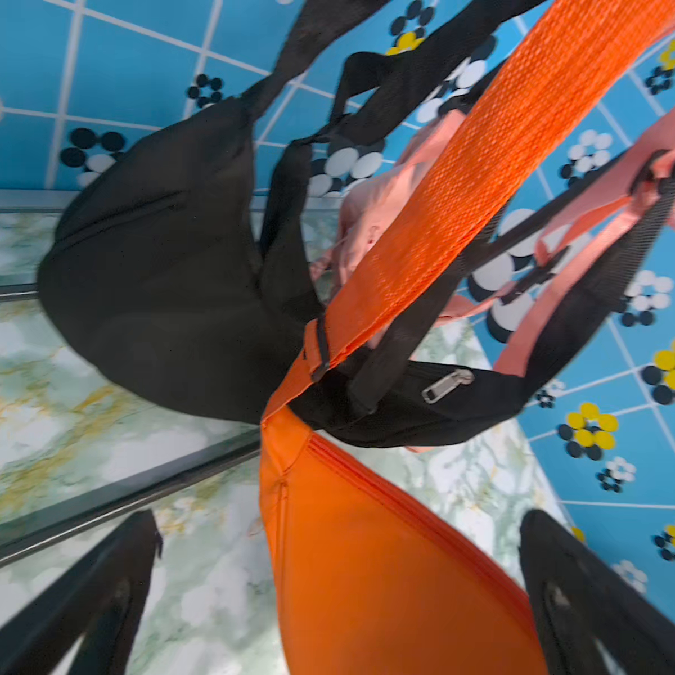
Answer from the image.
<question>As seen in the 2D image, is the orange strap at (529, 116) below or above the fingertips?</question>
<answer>above</answer>
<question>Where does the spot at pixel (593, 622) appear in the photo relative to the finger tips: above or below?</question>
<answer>below</answer>
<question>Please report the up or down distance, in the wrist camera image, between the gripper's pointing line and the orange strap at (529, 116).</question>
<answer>up by 87 millimetres</answer>
